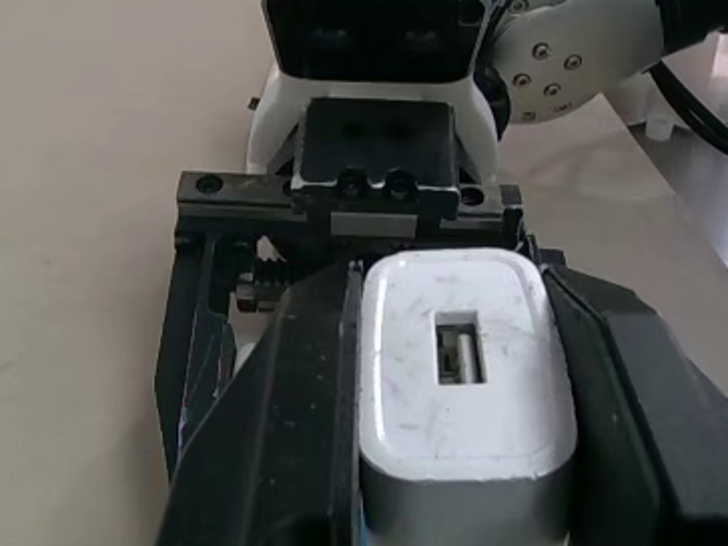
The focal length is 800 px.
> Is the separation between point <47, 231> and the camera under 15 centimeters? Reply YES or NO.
NO.
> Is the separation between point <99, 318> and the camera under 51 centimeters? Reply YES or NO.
YES.
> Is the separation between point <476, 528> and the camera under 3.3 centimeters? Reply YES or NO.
NO.
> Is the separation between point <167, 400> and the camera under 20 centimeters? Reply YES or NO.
YES.
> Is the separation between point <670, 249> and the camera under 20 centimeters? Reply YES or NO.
NO.
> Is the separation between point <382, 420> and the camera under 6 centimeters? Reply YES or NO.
NO.
